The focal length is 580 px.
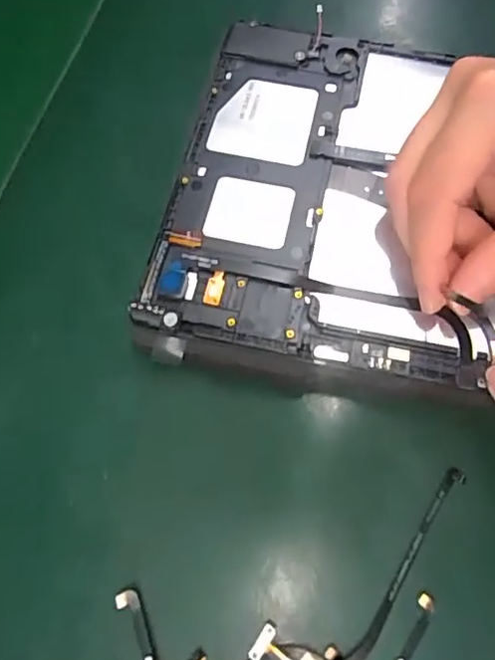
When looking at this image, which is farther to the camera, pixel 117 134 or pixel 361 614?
pixel 117 134

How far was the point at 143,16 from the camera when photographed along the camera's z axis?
302 millimetres

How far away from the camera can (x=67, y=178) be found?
279 mm

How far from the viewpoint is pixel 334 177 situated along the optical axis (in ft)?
0.769

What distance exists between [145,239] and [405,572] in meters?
0.166

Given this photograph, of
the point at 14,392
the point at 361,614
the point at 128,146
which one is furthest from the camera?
the point at 128,146

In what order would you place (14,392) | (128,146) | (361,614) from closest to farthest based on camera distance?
(361,614), (14,392), (128,146)

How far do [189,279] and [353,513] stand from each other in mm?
103

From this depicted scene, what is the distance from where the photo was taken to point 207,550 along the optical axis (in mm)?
228

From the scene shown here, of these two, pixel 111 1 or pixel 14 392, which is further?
pixel 111 1

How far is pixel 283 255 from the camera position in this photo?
8.90 inches

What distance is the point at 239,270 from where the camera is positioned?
22.4 centimetres

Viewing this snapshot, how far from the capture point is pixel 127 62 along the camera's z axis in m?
0.299

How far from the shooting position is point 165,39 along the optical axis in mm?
303

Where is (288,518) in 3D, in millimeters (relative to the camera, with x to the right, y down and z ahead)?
(16, 62, 231)

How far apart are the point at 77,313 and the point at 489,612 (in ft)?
0.620

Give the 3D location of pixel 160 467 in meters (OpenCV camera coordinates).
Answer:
(-0.030, 0.045, 0.237)

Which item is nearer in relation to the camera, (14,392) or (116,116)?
(14,392)

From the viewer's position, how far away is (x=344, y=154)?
0.233 m

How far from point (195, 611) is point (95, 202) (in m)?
0.168

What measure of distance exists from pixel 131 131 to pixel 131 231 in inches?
2.32

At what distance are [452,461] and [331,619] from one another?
0.214 ft

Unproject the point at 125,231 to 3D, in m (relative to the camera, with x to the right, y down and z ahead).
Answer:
(-0.055, -0.048, 0.272)
